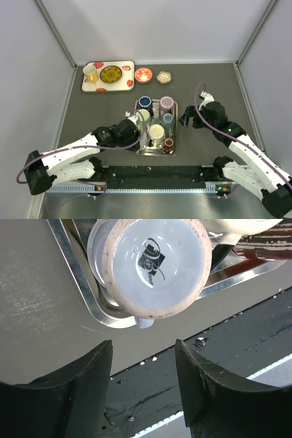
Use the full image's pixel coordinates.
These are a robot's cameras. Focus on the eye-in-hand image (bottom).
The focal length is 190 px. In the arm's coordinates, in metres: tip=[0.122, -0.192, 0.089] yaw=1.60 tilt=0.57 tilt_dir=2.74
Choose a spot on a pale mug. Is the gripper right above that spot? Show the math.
Pale mug: pixel (154, 256)
Going straight down, the gripper lands at: (126, 315)
Gap right in the picture: about 0.002 m
Gap up in the picture: about 0.066 m
Picture right, in the arm's axes = (cos(yaw), sin(yaw)) = (cos(1.60), sin(1.60)) = (-0.029, 1.000)
Picture up, in the arm's axes = (-sin(yaw), cos(yaw)) = (-1.000, -0.029)
Move = gap right * picture right + gap up * picture up = 0.002 * (-0.029, 1.000) + 0.066 * (-1.000, -0.029) = (-0.066, 0.000) m
New position = tip + move = (0.122, -0.192) + (-0.066, 0.000) = (0.056, -0.192) m
Length of the move = sqrt((-0.066)^2 + 0.000^2) = 0.066 m
Lined up (within 0.02 m)? 0.066 >= 0.02, so no
